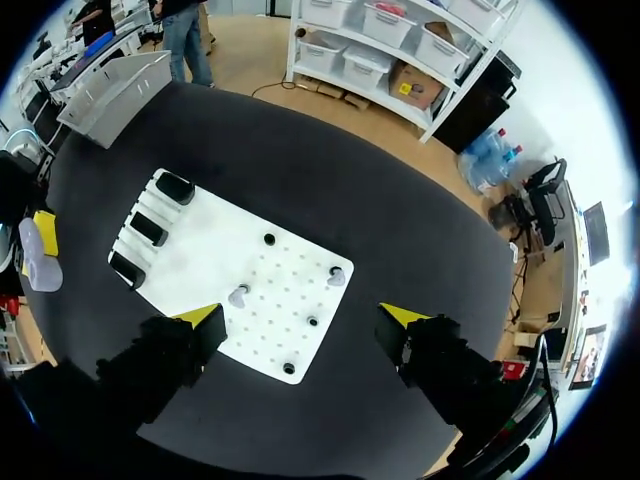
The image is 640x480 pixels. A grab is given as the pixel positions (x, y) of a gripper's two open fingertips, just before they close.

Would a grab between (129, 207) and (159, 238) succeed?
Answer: No

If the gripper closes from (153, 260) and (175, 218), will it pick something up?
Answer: Yes

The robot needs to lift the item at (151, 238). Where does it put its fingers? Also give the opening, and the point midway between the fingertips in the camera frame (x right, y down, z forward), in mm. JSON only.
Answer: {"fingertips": [[145, 246], [162, 216]], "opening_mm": 43, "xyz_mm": [-189, -2, 210]}

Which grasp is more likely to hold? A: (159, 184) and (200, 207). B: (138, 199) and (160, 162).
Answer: A

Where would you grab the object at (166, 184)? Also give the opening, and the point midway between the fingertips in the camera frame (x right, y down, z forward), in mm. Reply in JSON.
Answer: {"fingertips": [[168, 208], [190, 177]], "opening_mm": 49, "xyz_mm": [-160, -51, 226]}

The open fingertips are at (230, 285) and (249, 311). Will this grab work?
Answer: Yes

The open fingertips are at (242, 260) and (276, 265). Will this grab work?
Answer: No

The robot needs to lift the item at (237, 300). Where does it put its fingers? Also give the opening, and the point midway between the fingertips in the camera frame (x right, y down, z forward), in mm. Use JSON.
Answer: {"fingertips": [[224, 291], [258, 298]], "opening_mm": 37, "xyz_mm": [-68, 64, 205]}

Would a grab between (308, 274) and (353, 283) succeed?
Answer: Yes

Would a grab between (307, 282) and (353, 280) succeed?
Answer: Yes

